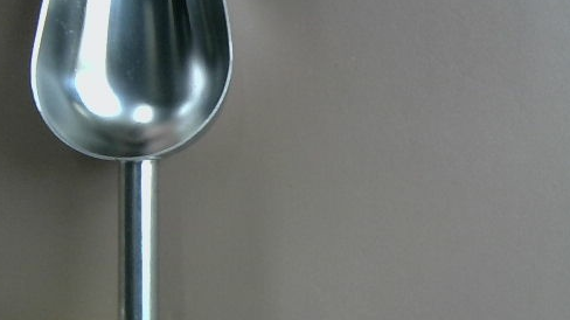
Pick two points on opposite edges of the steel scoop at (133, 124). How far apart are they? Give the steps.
Physical size ≈ 7.3 cm
Edge pixels: (47, 124), (207, 124)
Size in the image = 207 - 47 = 160 px
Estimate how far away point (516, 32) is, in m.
0.29
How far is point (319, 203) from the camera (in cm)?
30.3
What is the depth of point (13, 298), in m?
0.31
